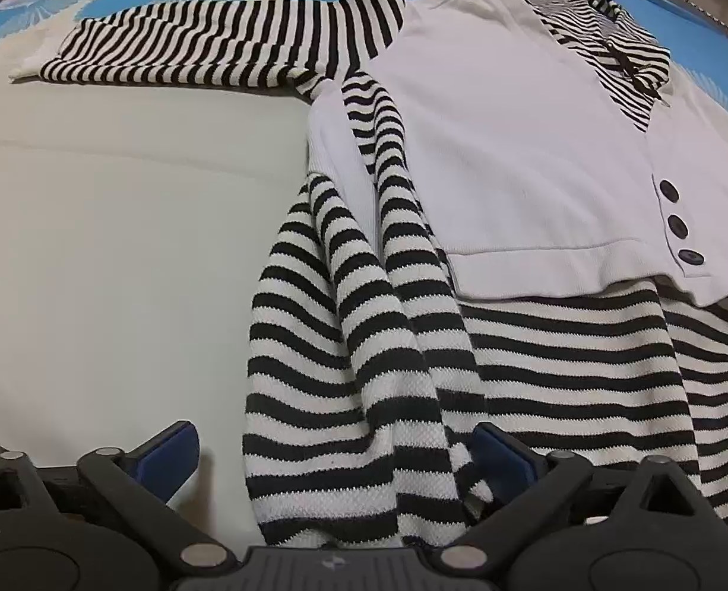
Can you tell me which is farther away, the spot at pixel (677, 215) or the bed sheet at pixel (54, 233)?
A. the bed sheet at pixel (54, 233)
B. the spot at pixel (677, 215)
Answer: B.
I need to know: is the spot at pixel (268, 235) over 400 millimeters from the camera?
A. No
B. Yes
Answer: A.
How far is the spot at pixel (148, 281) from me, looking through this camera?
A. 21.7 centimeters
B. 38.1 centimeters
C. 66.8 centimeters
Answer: A.
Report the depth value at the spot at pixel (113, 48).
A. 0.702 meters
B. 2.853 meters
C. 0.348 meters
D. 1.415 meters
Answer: C.
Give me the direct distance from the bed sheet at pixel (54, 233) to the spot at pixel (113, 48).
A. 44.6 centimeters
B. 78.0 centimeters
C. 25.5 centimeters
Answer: C.
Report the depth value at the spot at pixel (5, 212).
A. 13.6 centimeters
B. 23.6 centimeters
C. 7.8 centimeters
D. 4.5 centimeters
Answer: B.
